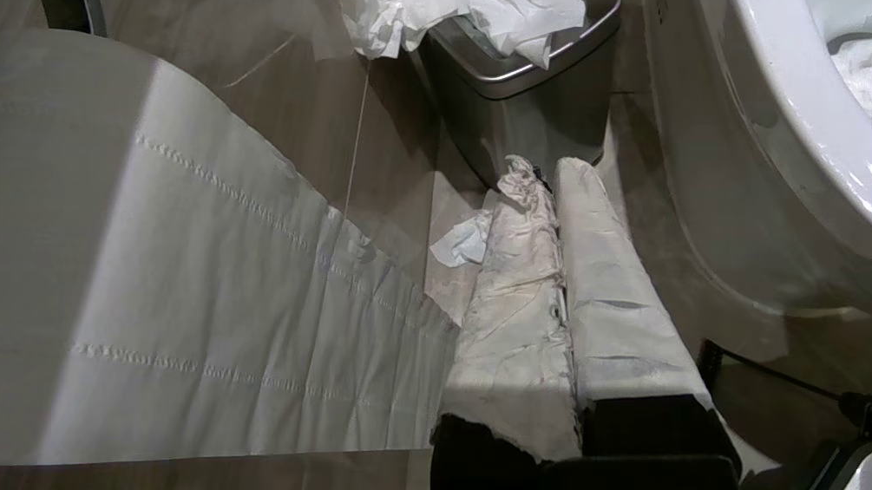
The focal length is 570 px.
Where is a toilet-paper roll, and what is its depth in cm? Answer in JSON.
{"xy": [114, 241], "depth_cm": 12.3}
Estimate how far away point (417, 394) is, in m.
0.35
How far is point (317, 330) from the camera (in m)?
0.22
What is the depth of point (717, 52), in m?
0.42
